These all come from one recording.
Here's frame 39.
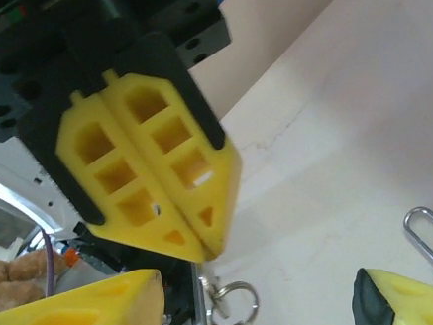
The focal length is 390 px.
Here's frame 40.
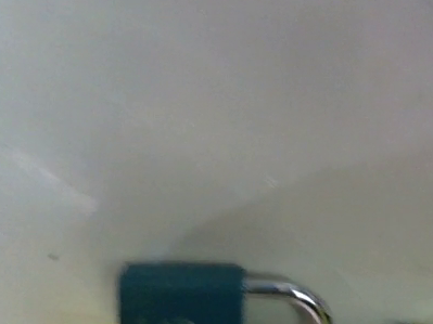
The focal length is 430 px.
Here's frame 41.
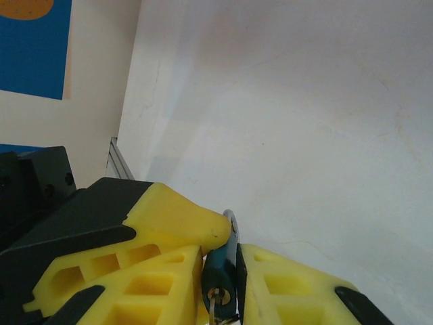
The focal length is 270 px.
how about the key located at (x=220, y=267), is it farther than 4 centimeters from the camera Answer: yes
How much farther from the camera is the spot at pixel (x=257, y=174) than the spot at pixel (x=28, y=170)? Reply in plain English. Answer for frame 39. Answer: The gap is 10 centimeters.
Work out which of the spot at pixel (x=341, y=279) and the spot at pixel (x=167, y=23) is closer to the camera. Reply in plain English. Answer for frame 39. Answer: the spot at pixel (x=167, y=23)
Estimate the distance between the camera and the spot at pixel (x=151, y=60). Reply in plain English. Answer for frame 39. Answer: It's roughly 11 centimeters from the lens.
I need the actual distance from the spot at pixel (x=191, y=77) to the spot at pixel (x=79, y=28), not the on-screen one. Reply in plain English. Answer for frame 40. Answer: Somewhere around 2 centimeters.
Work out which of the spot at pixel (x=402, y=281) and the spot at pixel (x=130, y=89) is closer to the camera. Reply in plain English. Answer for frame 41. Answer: Going with the spot at pixel (x=402, y=281).
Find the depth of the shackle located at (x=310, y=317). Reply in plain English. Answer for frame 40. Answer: 9 centimeters.
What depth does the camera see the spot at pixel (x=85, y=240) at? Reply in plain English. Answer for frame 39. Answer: Maybe 44 centimeters.
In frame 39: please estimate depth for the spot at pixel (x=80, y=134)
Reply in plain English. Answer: About 12 centimeters.
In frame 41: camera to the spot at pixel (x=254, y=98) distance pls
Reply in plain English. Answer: It's 24 centimeters away.
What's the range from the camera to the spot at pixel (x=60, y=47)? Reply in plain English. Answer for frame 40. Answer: The depth is 8 centimeters.
